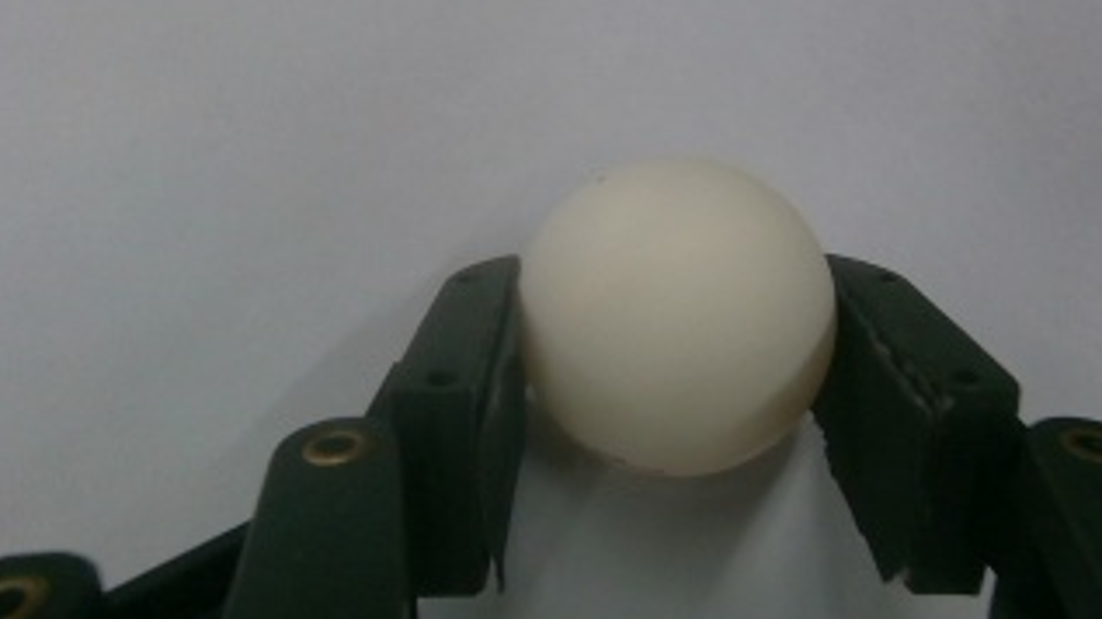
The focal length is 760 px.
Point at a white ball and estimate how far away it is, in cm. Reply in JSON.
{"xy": [672, 283], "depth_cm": 6.9}
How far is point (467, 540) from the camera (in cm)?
7.0
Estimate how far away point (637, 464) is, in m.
0.079
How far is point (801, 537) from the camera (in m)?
0.106
